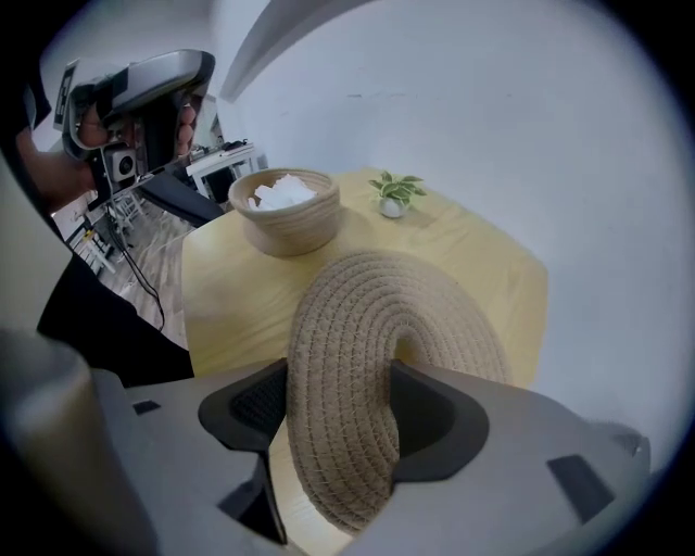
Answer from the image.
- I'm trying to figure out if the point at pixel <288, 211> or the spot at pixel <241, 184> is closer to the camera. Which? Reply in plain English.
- Measured from the camera, the closer of the point at pixel <288, 211> and the spot at pixel <241, 184> is the point at pixel <288, 211>.
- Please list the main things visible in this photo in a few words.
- Woven mat, bowl with white contents, small potted plant, table, handheld device, gripper.
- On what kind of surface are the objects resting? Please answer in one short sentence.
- The objects are resting on a light wooden table.
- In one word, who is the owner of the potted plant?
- Unknown.
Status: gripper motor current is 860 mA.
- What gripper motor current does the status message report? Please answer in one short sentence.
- The reported gripper motor current is 860 mA.
